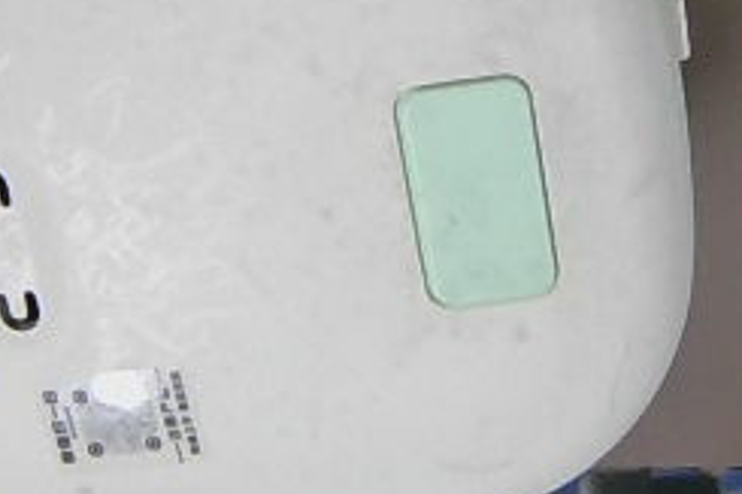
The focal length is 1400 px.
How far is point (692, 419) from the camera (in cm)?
48.4
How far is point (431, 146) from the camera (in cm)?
26.4
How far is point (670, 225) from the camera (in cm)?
28.0
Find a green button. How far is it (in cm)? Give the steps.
Pixel: (470, 156)
Edge pixels: (459, 84), (494, 302)
Size in the image = √((494 − 459)² + (302 − 84)²) = 221 px
Actual size ≈ 4.4 cm
Depth = focal length × actual size ÷ size in the image = 1400 × 4.4 ÷ 221 = 27.9 cm
